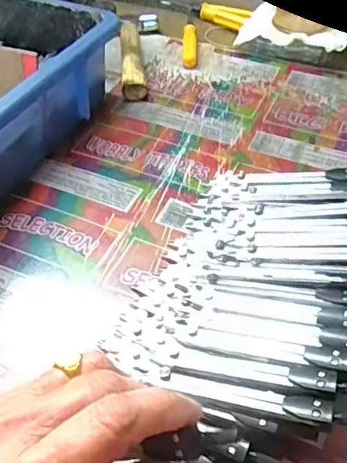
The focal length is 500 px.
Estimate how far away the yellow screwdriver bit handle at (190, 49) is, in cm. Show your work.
Opposite edges: (189, 23), (189, 69)
Actual span ≈ 5.0 cm
Apparent span = 69 − 23 = 46 px
Depth = focal length × actual span / apparent span = 500 × 5.0 / 46 = 54.3 cm
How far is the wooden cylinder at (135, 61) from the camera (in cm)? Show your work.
Opposite edges: (128, 21), (135, 101)
Actual span ≈ 8.4 cm
Apparent span = √((135 − 128)² + (101 − 21)²) = 80 px
Depth = focal length × actual span / apparent span = 500 × 8.4 / 80 = 52.5 cm
